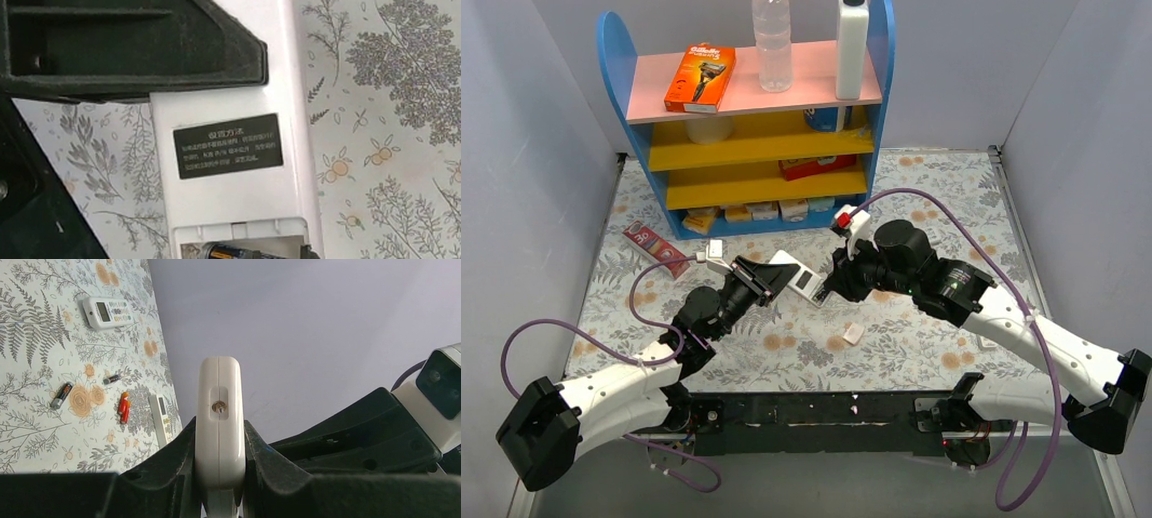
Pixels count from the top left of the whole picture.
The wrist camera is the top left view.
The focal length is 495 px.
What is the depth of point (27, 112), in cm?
45.3
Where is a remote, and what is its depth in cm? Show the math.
Position in the image: (234, 130)
Endpoints: (154, 119), (306, 101)
Apparent size = √((306 − 154)² + (119 − 101)²) = 153 px
Actual size ≈ 5.2 cm
Depth = focal length × actual size ÷ apparent size = 495 × 5.2 ÷ 153 = 16.8 cm
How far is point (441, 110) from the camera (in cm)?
38.2
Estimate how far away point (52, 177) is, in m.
0.438
